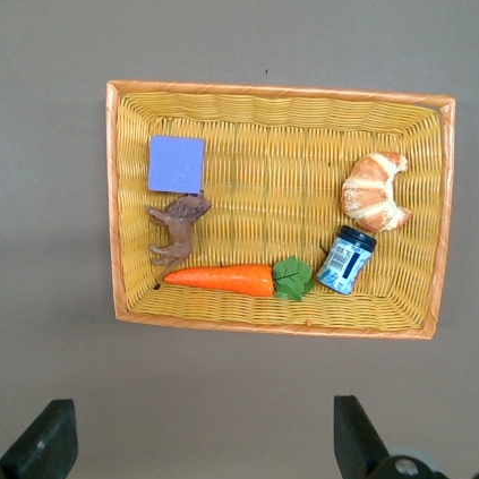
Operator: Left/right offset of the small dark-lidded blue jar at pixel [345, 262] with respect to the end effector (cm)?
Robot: 14.7 centimeters to the right
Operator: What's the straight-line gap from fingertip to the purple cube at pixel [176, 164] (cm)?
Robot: about 36.8 centimeters
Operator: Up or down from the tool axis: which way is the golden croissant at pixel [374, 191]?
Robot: up
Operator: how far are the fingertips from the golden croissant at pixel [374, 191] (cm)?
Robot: about 40.9 centimeters
